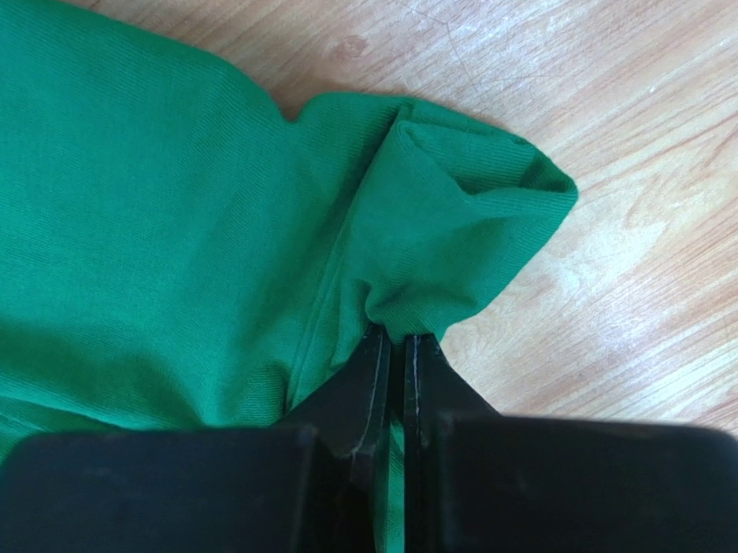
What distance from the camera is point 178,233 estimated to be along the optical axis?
13.8cm

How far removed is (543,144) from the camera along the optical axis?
0.13 meters

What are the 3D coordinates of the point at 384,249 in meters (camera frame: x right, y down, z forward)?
(0.004, -0.007, 0.138)

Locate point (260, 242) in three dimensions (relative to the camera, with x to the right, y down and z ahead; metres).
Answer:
(-0.030, -0.009, 0.141)

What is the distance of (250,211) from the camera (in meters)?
0.14

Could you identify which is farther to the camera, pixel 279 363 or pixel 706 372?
pixel 706 372

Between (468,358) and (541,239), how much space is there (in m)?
0.05

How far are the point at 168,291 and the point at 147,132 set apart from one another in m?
0.05

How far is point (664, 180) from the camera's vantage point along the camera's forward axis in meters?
0.14

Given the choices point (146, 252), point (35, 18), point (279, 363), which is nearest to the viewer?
point (35, 18)

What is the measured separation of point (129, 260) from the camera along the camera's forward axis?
0.14m

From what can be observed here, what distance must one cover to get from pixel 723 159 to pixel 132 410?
193 millimetres

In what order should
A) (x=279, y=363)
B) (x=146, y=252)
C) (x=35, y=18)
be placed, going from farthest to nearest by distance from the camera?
(x=279, y=363)
(x=146, y=252)
(x=35, y=18)

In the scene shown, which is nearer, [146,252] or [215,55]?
[215,55]

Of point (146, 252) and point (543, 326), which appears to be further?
point (543, 326)

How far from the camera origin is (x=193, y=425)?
17.1cm

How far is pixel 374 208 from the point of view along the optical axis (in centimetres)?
13.3

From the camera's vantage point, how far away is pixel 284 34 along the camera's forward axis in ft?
0.38

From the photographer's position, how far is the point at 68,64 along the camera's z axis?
0.373ft

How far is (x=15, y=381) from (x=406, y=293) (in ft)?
0.39

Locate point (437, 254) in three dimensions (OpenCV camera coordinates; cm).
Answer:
(1.9, -0.6, 14.0)

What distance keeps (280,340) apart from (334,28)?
3.47 inches
